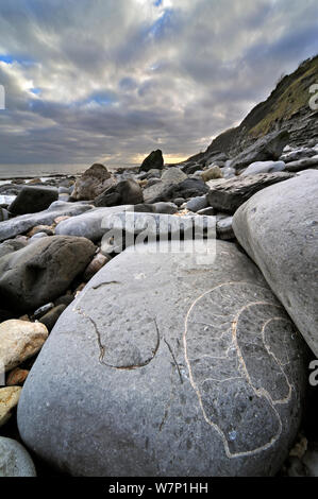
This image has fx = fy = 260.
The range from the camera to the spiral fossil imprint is 28.0 in.
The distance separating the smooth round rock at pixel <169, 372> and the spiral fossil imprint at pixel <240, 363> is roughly 7.8 in.
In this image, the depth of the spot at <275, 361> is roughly 28.7 in.
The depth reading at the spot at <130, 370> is 28.5 in.
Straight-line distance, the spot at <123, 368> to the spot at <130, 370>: 0.7 in.
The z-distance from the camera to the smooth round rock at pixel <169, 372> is 27.8 in.
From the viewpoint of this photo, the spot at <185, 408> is 25.6 in away.
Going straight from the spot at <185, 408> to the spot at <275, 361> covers 11.3 in.
